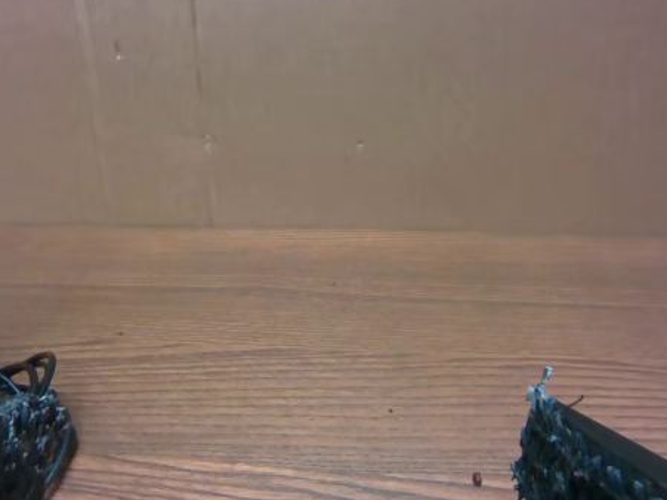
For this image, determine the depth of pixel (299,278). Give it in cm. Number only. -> 51.7
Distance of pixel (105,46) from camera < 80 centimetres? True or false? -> True
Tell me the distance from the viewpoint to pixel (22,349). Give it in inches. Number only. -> 15.7
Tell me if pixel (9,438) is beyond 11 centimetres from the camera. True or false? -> False
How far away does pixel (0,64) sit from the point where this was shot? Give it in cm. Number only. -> 55.8
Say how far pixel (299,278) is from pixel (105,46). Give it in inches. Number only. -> 14.3
